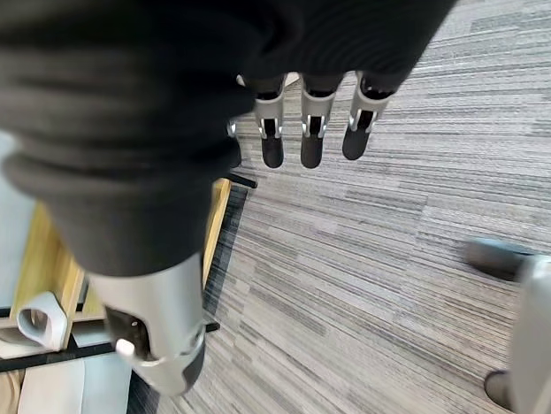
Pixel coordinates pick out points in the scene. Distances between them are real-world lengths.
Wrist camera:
Measured point to point, the spot at pixel (382, 239) and the spot at pixel (536, 144) are 30.9 cm apart.
Seen from the camera, the spot at pixel (512, 71) lies at a depth of 54.4 cm.
The additional distance from the camera to the spot at pixel (382, 239), beyond the spot at pixel (11, 172), is 58.6 cm.
The camera is separated from the spot at pixel (389, 290) by 60.9 cm.
Behind the spot at pixel (158, 379), at a greater camera distance, sits the spot at pixel (536, 144), by 43.0 cm.
The camera is separated from the spot at pixel (313, 342) by 69.5 cm.
The straight-line distance between the spot at pixel (11, 172) and the spot at pixel (158, 379) is 6.6 cm.
